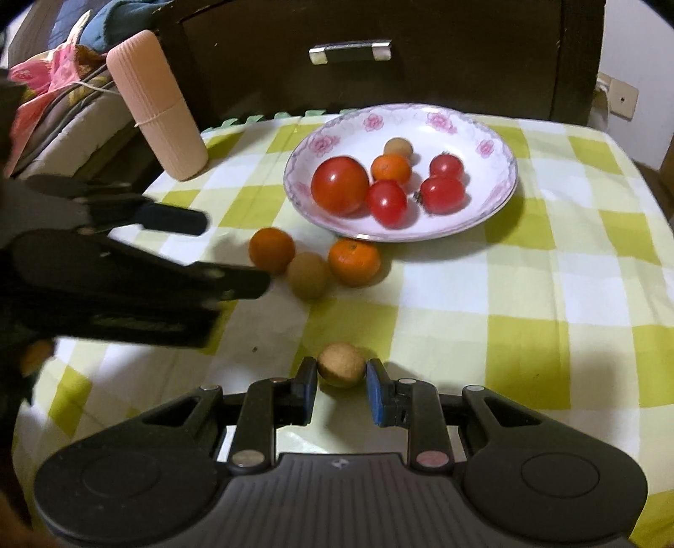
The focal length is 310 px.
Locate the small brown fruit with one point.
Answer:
(341, 369)

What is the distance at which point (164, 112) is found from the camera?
9.45 inches

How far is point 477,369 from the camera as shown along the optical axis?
15.7 centimetres

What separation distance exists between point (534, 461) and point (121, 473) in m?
0.084

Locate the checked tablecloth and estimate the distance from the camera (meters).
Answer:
[484, 295], 0.179 meters

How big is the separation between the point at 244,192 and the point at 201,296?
7.38 inches

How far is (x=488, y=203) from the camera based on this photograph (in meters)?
0.186

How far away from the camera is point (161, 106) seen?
23.3 cm

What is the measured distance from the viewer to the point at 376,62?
0.270 m

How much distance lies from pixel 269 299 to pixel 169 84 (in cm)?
24.6

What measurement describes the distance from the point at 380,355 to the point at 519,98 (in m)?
0.302

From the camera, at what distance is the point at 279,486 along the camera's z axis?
0.048 meters

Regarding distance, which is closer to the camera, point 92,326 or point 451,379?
point 92,326

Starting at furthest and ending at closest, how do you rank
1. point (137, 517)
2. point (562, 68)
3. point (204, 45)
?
1. point (204, 45)
2. point (562, 68)
3. point (137, 517)

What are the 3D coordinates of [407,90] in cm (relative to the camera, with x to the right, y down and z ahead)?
(7.5, -22.2, 28.8)

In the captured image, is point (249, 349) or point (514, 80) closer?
point (249, 349)

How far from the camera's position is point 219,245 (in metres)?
0.245

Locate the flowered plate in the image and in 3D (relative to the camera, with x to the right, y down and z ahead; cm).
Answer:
(501, 198), at (10.3, -6.0, 17.6)

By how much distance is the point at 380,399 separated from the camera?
0.328 feet

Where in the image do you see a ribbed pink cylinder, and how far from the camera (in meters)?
(156, 105), 0.229 meters

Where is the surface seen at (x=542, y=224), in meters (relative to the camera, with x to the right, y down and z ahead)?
(0.151, -0.051, 0.196)
